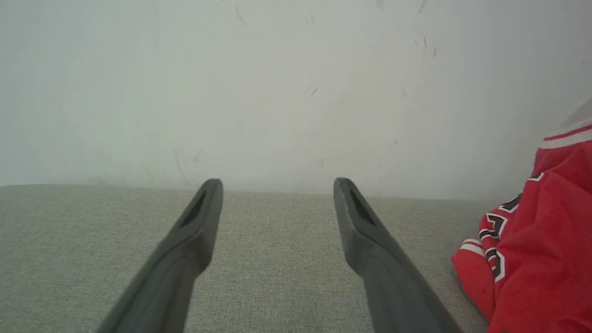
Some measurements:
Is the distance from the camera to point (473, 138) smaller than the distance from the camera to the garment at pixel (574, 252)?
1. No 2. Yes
1
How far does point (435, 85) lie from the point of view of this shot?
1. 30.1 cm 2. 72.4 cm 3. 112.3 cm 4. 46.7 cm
4
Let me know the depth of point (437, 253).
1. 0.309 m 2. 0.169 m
1
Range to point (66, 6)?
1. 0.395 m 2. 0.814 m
1
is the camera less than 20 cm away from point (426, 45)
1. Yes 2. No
2
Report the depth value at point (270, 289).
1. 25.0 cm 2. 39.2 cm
1
